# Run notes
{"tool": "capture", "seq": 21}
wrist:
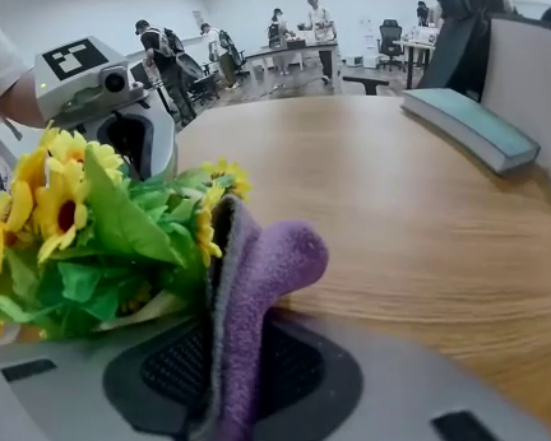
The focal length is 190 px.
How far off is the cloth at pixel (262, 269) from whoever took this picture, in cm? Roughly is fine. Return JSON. {"answer_cm": 9}
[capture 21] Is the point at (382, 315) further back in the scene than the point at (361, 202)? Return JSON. {"answer": false}
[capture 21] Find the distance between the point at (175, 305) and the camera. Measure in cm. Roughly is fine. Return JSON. {"answer_cm": 8}
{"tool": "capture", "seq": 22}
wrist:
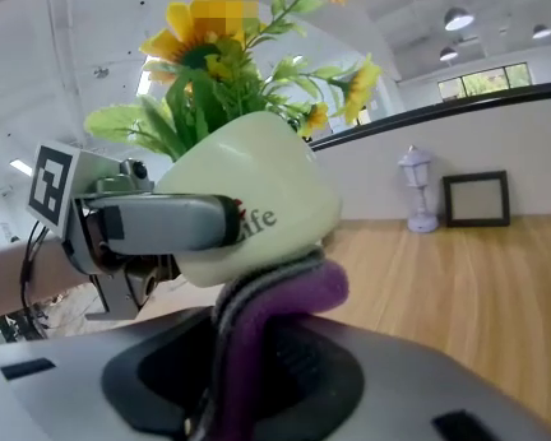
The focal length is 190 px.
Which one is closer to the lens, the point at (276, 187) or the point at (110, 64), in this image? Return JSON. {"answer": "point at (276, 187)"}
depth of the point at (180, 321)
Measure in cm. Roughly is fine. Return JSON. {"answer_cm": 8}
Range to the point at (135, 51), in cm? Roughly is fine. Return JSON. {"answer_cm": 186}
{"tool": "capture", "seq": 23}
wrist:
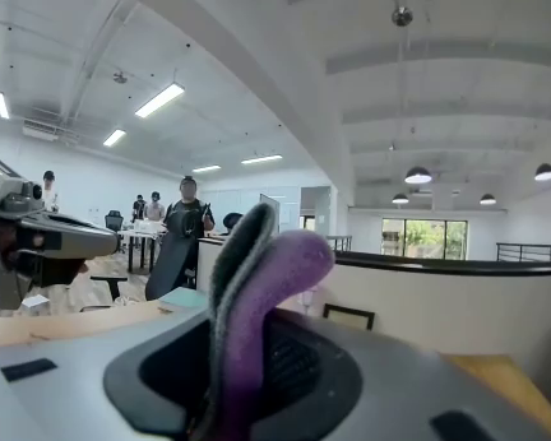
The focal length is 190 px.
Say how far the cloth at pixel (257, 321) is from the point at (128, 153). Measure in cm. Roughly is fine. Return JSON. {"answer_cm": 615}
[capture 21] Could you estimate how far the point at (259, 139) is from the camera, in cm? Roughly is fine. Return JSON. {"answer_cm": 33}
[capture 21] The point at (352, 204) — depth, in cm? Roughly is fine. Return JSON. {"answer_cm": 21}
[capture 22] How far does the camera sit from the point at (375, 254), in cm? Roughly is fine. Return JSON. {"answer_cm": 41}
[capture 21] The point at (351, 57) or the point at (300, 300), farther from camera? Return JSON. {"answer": "point at (351, 57)"}
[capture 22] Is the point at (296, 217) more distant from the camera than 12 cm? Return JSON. {"answer": false}
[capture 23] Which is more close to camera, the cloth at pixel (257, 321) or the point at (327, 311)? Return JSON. {"answer": "cloth at pixel (257, 321)"}
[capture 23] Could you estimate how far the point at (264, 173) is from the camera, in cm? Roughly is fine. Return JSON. {"answer_cm": 554}
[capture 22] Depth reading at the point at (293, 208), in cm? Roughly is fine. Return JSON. {"answer_cm": 9}
